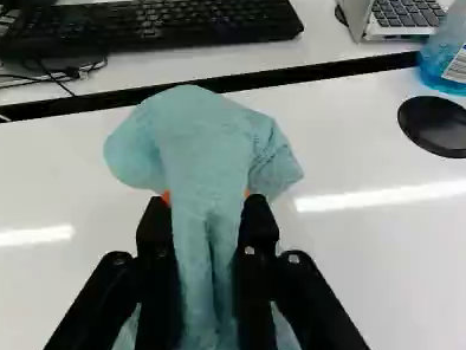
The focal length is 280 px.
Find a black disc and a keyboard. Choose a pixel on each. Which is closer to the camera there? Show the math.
Black disc: pixel (441, 127), depth ≈ 31.5 cm
Keyboard: pixel (81, 30), depth ≈ 40.3 cm
Comparison: 31.5 < 40.3
Closer: black disc
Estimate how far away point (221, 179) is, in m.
0.134
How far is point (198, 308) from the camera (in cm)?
11.4
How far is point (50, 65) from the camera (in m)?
0.397
